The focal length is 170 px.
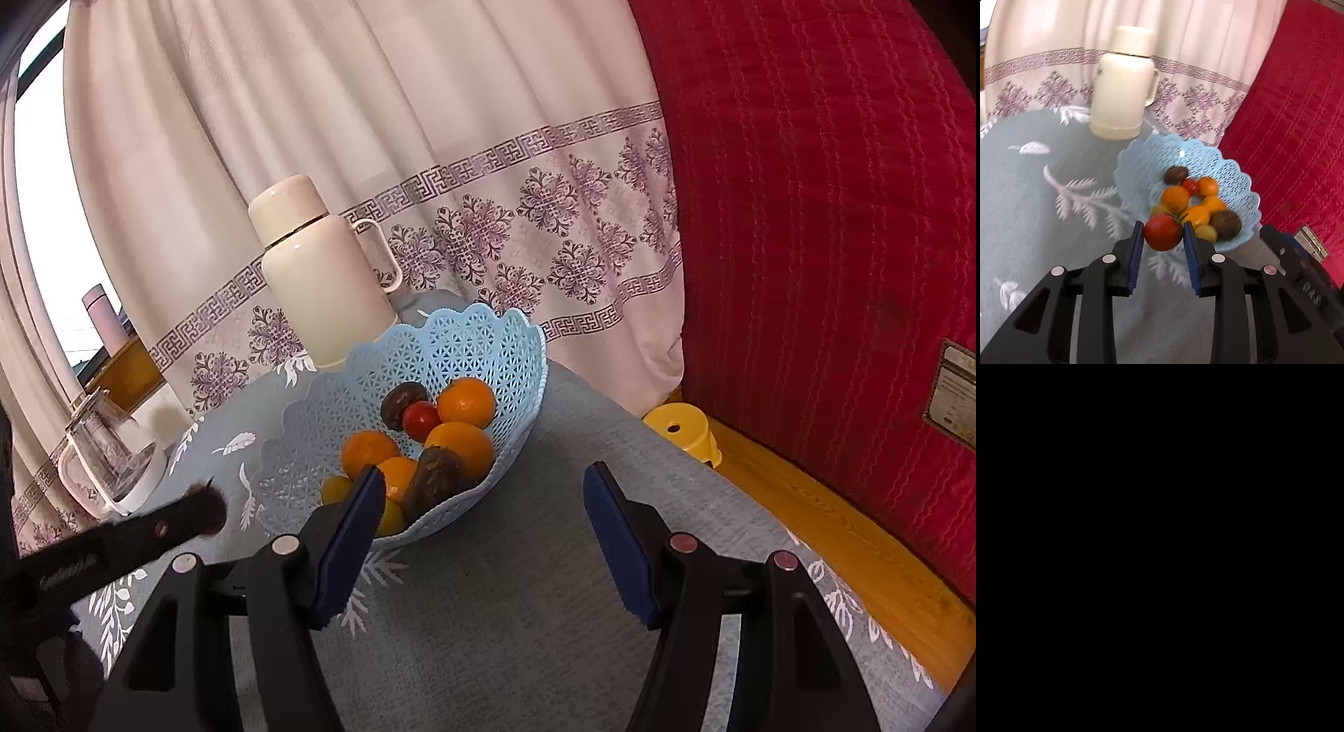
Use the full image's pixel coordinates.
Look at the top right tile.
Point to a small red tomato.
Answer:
(1190,186)

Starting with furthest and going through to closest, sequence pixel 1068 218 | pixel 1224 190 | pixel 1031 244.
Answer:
pixel 1224 190
pixel 1068 218
pixel 1031 244

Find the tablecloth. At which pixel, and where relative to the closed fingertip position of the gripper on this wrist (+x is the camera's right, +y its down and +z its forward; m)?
[1024,196], offset (-0.201, -0.016, 0.060)

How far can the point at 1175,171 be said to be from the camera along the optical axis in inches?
10.54

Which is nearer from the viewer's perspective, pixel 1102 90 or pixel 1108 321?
pixel 1108 321

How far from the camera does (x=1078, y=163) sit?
26.9cm

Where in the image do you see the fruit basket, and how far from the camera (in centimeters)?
(1236, 179), 28.2 centimeters

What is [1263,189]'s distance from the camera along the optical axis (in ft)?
2.883

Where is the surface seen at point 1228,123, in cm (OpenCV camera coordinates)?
(43.8, -38.5, 103.1)

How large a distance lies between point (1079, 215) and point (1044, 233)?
5.4 centimetres

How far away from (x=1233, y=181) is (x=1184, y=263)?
16.7 cm

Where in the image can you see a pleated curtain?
(1192,56)

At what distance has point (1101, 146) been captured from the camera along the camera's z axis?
322mm

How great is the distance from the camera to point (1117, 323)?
122 millimetres

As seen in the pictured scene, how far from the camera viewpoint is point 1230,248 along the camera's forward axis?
6.39 inches

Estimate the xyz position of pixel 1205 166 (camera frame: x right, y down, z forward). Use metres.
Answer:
(0.081, -0.030, 0.314)

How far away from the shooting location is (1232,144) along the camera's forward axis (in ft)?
3.402

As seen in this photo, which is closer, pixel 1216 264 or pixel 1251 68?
pixel 1216 264

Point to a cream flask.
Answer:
(1123, 84)

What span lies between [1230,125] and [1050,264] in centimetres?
116.0

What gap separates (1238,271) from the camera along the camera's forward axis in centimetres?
6.6

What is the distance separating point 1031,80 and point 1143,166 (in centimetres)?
46.7
